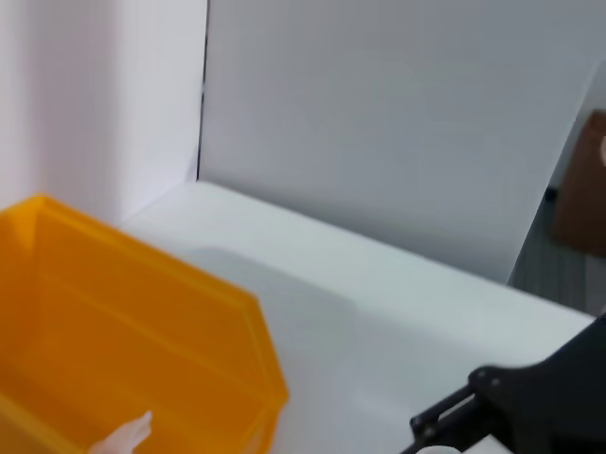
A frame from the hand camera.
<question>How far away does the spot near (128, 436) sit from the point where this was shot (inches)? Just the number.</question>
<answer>13.0</answer>
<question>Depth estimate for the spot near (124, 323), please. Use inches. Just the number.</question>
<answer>15.9</answer>
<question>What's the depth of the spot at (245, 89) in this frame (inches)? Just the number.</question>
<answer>26.5</answer>
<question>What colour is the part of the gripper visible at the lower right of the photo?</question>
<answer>Mostly black</answer>
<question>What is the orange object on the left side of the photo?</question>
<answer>It is an open-topped plastic bin or box.</answer>
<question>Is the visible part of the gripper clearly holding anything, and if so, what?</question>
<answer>Nothing that can be seen</answer>
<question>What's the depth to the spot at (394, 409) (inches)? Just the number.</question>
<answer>18.1</answer>
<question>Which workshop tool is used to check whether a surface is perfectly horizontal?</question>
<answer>A spirit level</answer>
